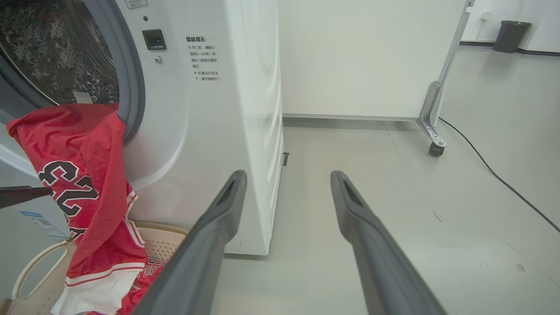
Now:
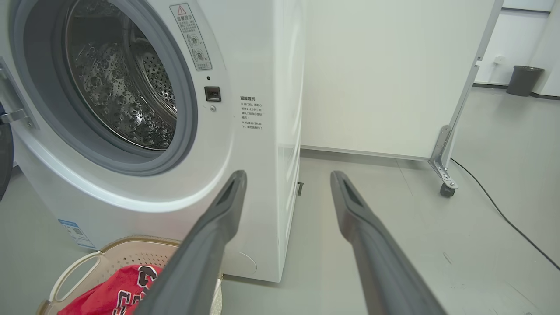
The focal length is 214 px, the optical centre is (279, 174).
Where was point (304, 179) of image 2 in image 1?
[289, 149]
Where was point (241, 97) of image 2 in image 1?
[187, 38]
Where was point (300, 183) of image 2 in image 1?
[285, 153]
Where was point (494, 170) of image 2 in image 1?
[482, 127]
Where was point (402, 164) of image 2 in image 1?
[390, 126]
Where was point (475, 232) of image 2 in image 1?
[464, 190]
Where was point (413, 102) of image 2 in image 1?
[400, 57]
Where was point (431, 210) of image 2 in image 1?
[420, 171]
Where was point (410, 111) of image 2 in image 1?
[397, 67]
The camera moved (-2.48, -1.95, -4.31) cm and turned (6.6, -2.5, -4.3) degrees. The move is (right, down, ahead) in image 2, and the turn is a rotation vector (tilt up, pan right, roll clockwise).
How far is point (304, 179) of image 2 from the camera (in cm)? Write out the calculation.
Match in image 1: (289, 149)
Lens distortion: small
Corrected for the turn = (289, 149) rotated by (-6.6, 2.5, 4.3) degrees = (299, 175)
Shift in x = 299 - 304 = -5 px, too small to triangulate
Depth ≈ 93.4 cm
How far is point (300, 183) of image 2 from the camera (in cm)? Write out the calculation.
Match in image 1: (285, 153)
Lens distortion: small
Corrected for the turn = (285, 153) rotated by (-6.6, 2.5, 4.3) degrees = (295, 179)
Shift in x = 295 - 300 = -5 px, too small to triangulate
Depth ≈ 91.0 cm
